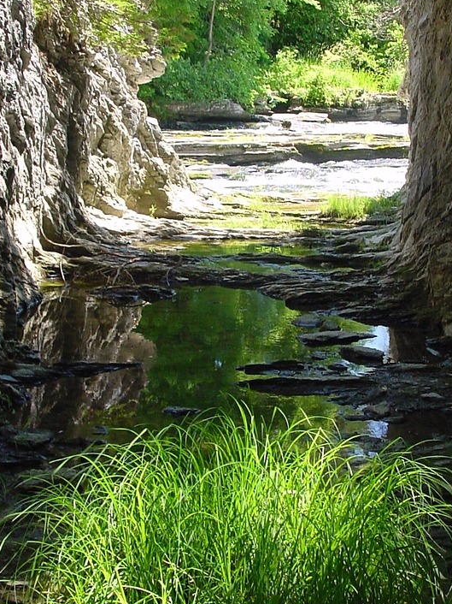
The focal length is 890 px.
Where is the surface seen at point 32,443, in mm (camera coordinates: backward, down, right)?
(-5535, 870, -1191)

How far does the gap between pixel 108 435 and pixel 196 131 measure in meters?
22.2

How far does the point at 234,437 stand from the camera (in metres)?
3.74

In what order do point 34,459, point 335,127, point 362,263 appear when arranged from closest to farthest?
1. point 34,459
2. point 362,263
3. point 335,127

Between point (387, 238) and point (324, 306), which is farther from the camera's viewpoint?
point (387, 238)

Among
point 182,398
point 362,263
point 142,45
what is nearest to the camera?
point 182,398

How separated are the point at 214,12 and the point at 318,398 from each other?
94.8ft

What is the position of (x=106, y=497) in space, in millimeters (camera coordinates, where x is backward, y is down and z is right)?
(-3449, 747, -459)

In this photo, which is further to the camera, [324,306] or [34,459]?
[324,306]

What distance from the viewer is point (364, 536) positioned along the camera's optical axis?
3.04 m

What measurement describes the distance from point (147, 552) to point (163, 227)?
11.4 metres

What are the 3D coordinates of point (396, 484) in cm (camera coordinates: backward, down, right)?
(-341, 69, 65)

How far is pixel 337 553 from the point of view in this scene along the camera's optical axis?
9.71 feet

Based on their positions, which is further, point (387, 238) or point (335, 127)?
point (335, 127)

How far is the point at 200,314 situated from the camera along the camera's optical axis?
9.39m

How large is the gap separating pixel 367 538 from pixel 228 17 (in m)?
33.4

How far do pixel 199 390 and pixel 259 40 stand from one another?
33.5m

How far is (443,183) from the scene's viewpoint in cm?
855

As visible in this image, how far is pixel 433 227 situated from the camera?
877cm

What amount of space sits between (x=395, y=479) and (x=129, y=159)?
40.4 feet

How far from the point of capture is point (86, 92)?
13.7m

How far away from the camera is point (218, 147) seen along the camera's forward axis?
23249 mm

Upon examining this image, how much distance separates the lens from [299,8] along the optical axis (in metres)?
40.3
